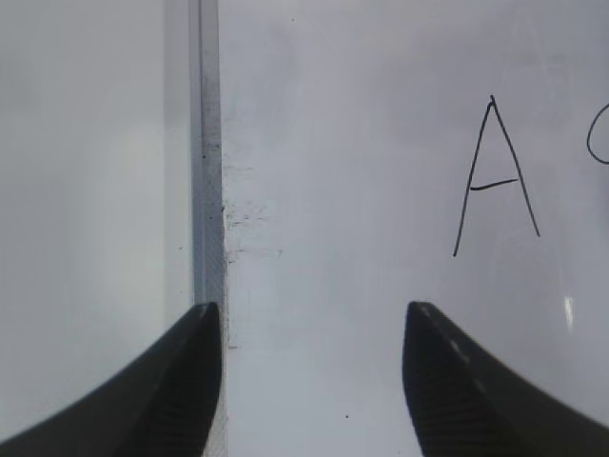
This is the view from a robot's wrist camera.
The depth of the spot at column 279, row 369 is 25 cm.
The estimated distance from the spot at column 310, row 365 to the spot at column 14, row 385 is 15 cm.
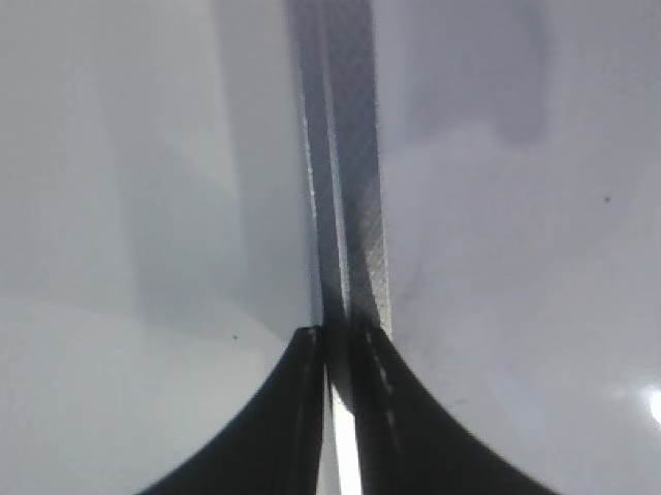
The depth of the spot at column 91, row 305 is 11 cm.
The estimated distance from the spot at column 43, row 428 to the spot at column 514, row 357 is 11 cm.
